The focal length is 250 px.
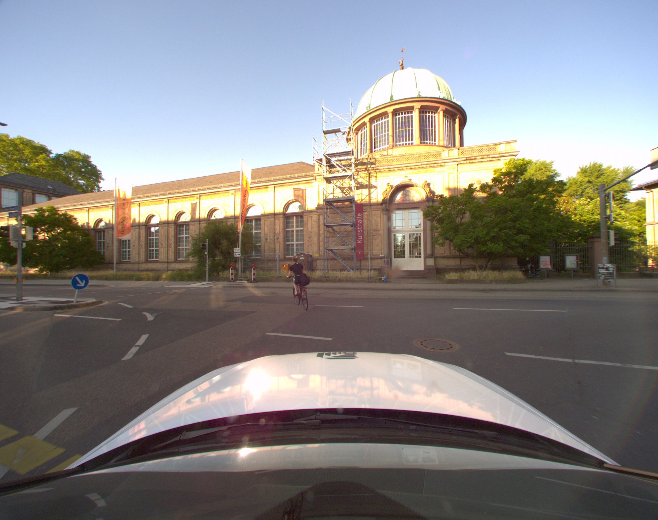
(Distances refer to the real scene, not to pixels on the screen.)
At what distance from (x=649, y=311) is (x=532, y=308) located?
2875 millimetres

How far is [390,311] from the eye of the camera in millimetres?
7455

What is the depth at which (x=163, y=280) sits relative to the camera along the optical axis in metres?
22.1

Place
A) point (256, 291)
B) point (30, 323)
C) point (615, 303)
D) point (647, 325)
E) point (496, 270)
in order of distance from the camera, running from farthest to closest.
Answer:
point (496, 270) > point (256, 291) > point (615, 303) > point (30, 323) > point (647, 325)

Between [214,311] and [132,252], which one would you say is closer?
[214,311]

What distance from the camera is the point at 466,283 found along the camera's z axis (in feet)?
51.8

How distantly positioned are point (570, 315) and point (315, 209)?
66.1ft

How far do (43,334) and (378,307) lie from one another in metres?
8.28

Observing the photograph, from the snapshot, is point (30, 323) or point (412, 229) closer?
point (30, 323)

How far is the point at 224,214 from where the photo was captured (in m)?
27.5

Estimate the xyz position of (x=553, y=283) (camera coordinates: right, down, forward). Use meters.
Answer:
(13.55, 1.53, 15.19)

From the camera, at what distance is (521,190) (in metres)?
15.0

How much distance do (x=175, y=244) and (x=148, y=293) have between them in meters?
18.8

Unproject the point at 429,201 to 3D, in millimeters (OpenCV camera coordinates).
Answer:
(7886, -4599, 20249)

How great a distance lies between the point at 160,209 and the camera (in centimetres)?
3043

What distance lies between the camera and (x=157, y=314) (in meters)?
7.37

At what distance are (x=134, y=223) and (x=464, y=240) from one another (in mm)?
37603

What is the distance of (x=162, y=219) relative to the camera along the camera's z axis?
30208mm

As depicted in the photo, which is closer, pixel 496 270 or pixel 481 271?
pixel 481 271

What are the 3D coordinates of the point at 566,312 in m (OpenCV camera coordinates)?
(6.69, 1.52, 7.06)

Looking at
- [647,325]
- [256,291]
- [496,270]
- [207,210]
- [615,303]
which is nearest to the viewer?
[647,325]

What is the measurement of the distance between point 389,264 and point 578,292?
11213 mm

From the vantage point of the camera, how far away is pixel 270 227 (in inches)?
1007
